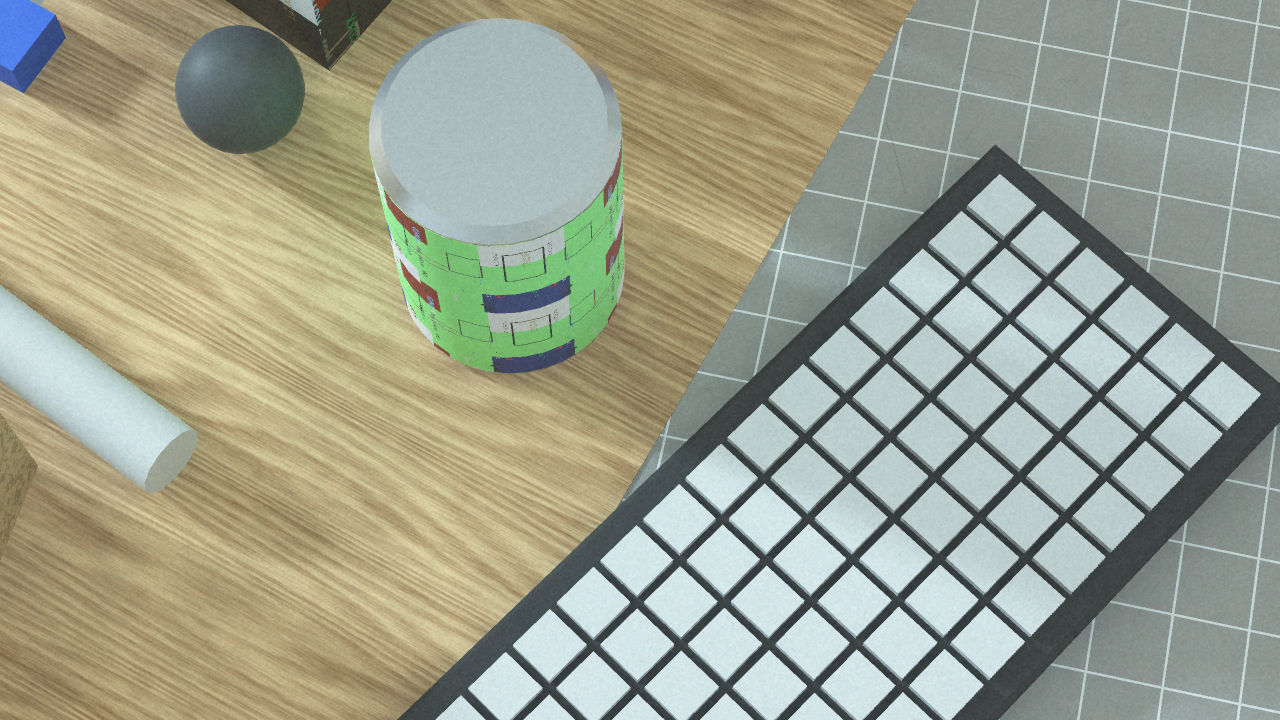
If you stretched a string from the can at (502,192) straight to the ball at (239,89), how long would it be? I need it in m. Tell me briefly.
distance from the can at (502,192) to the ball at (239,89) is roughly 0.134 meters
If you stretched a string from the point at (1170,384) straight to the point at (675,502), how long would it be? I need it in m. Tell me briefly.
distance from the point at (1170,384) to the point at (675,502) is roughly 0.164 meters
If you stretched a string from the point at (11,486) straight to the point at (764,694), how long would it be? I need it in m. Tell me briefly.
distance from the point at (11,486) to the point at (764,694) is roughly 0.245 meters
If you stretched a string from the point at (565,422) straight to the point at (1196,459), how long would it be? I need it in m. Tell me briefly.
distance from the point at (565,422) to the point at (1196,459) is roughly 0.201 meters
